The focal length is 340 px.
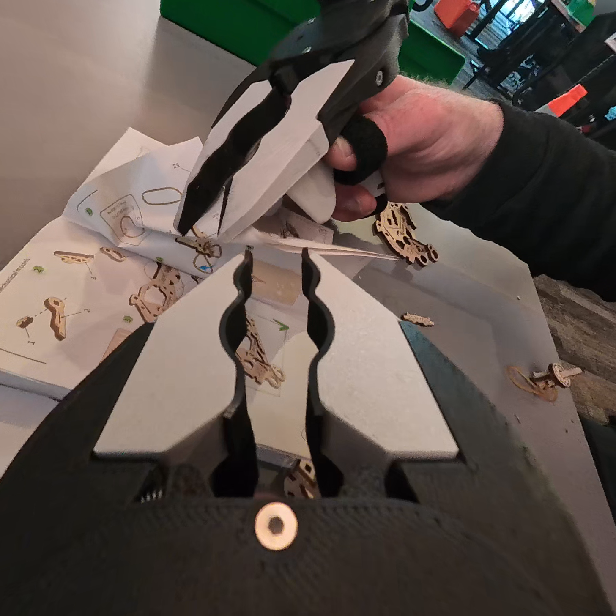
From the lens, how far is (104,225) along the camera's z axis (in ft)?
0.573

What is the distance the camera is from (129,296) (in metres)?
0.173

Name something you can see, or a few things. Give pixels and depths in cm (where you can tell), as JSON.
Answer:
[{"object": "small strip", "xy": [417, 319]}, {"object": "rubber band", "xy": [547, 395]}, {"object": "open instruction booklet", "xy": [17, 305], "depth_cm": 14.5}, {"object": "crumpled booklet page", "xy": [154, 187], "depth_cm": 19.2}]

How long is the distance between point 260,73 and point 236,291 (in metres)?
0.162

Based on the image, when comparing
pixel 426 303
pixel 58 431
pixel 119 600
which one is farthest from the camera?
pixel 426 303

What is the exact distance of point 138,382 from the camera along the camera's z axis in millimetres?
74

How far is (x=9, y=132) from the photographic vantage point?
6.80 inches

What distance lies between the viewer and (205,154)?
0.164 m

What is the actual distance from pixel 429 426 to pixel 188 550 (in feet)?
0.156

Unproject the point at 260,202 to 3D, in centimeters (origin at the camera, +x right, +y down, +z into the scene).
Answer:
(-2.1, -4.5, 13.9)

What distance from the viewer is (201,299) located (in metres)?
0.100

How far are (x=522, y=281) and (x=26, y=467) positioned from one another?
466 millimetres

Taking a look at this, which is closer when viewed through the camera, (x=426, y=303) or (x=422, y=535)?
(x=422, y=535)

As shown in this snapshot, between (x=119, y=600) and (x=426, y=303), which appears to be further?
(x=426, y=303)

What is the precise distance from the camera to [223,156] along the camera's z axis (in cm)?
16.5

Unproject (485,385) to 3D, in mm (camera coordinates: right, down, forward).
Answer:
(144, 62, 299)

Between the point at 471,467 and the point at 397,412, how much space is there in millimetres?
15

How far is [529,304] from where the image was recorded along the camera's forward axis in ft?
1.308
